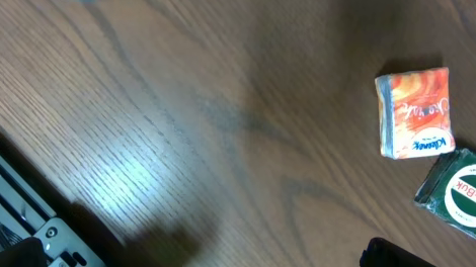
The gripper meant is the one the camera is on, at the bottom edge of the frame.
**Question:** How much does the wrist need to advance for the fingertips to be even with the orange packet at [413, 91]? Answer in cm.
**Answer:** 19.2 centimeters

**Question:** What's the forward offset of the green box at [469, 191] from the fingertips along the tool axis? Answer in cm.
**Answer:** 16.5 centimeters

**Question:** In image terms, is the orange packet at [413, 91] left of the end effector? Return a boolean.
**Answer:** False

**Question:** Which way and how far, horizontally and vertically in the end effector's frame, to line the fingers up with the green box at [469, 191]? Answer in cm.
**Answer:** 23.3 centimeters to the right; 9.0 centimeters down

